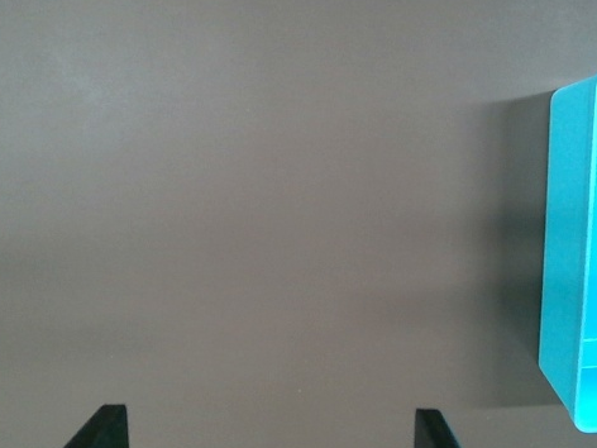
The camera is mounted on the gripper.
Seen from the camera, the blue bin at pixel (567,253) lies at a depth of 44.9 centimeters.
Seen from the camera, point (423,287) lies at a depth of 52.0 centimeters.
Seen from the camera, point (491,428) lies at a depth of 54.5 centimeters.
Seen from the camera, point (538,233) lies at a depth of 50.4 centimeters.
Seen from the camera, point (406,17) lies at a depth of 47.4 centimeters.
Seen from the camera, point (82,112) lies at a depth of 50.5 centimeters.
